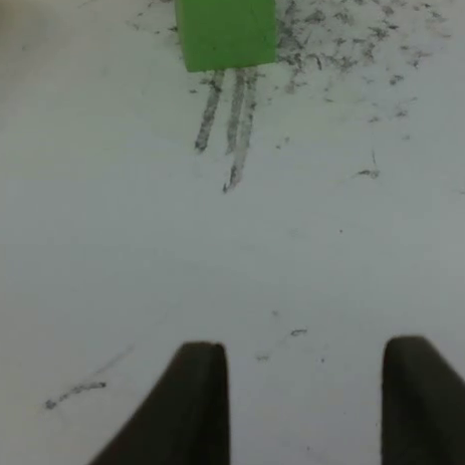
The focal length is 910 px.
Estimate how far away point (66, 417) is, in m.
0.238
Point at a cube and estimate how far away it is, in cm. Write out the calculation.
Location: (227, 23)
Edges: (176, 10), (274, 2)
Size in pixels = sqrt((274 - 176)^2 + (10 - 2)^2) = 98 px
True size: about 3.6 cm
Depth = focal length * true size / size in pixels = 910 * 3.6 / 98 = 33.4 cm
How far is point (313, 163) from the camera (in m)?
0.309
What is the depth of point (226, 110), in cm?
32.9
